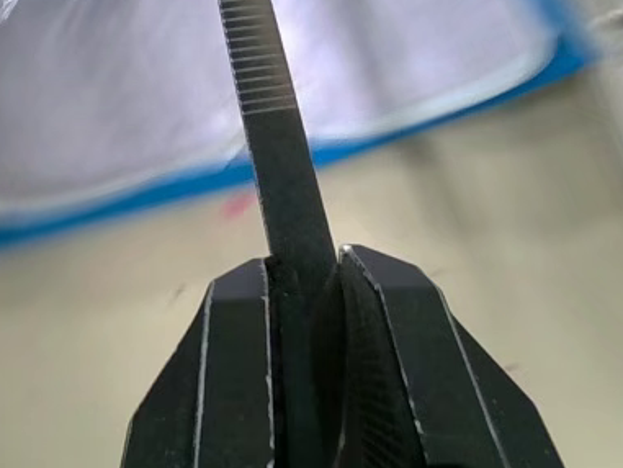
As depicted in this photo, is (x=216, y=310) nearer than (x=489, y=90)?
Yes

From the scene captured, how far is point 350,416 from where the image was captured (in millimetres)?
86

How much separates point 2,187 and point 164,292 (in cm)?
5.5

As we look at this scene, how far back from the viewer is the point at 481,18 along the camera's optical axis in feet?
0.697

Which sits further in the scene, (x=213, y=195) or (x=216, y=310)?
(x=213, y=195)

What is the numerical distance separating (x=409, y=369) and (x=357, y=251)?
28mm

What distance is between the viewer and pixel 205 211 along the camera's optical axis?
0.614 ft

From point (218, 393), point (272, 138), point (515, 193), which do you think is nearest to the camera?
point (218, 393)

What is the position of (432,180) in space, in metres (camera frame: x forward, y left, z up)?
(0.200, -0.036, 0.016)

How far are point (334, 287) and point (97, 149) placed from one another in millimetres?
114

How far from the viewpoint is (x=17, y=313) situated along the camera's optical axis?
17.2 centimetres

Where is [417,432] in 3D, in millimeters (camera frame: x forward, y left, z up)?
(62, -10, -19)

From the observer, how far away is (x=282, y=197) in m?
0.099

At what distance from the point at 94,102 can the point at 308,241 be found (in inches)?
4.57

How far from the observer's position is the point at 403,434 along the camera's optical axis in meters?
0.063

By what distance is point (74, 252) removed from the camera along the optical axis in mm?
178

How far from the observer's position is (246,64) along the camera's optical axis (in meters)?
0.108

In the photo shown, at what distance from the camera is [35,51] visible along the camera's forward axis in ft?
0.607

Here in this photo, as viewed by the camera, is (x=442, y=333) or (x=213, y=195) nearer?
(x=442, y=333)

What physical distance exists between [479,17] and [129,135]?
11.8 cm

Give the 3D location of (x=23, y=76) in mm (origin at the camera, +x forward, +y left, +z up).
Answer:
(182, 85, 47)

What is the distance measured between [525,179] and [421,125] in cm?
3.7

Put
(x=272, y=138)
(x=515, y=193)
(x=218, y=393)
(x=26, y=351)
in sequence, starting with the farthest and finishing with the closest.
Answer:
(x=515, y=193)
(x=26, y=351)
(x=272, y=138)
(x=218, y=393)
